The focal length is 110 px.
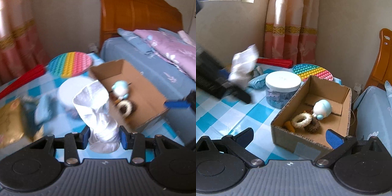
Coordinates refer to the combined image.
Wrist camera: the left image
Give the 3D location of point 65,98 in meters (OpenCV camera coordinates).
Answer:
(-0.075, 0.002, 0.251)

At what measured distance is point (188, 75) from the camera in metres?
0.630

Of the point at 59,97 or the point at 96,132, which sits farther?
the point at 59,97

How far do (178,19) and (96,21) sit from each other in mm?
1532

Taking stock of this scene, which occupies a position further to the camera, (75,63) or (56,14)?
(56,14)

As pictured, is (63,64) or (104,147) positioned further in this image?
(63,64)

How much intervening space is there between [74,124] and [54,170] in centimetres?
23.9

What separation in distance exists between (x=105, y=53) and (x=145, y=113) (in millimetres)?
936

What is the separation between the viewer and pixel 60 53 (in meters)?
1.112

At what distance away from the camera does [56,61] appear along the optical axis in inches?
18.72

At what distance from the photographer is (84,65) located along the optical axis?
1.492 ft

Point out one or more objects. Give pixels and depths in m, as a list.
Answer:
- white cloth (97,108): 0.108 m

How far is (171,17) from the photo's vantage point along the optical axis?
1139mm

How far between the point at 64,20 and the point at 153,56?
2.921ft

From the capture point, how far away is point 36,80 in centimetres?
40.8

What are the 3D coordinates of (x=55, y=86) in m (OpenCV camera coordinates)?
(-0.154, -0.042, 0.382)

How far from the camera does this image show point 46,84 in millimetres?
391

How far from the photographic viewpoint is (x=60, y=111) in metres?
0.312
